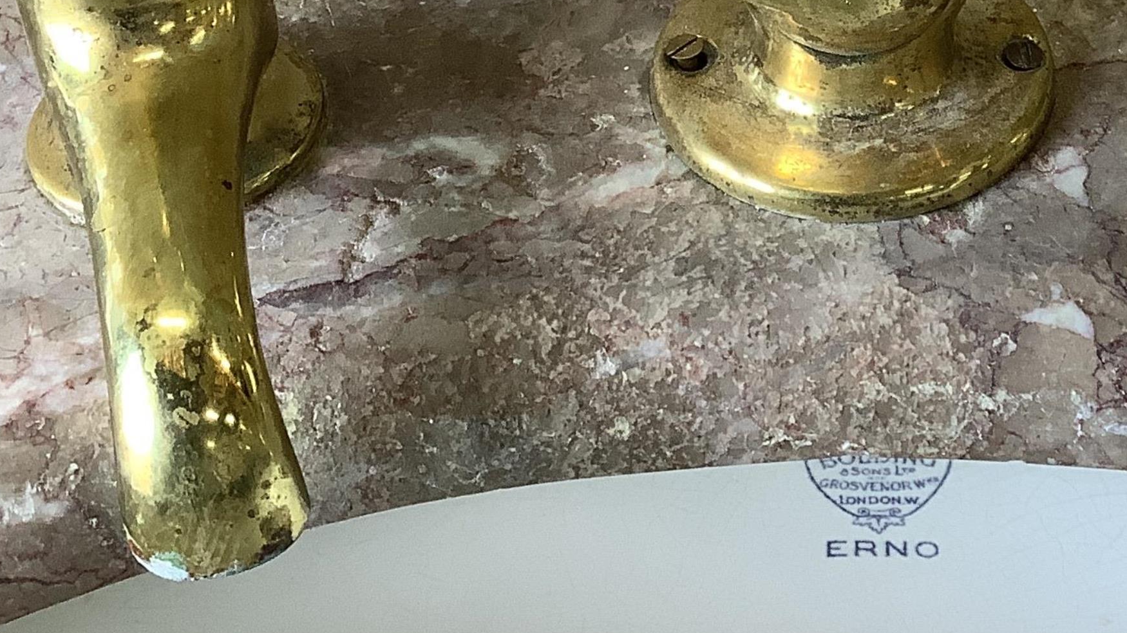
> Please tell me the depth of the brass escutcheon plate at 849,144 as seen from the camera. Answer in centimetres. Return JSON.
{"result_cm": 45.1}
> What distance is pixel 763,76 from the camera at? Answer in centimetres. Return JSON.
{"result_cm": 46.0}
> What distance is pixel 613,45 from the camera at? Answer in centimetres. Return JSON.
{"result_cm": 47.9}
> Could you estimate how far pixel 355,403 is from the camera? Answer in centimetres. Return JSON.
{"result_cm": 42.3}
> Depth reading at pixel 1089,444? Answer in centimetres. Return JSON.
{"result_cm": 42.1}
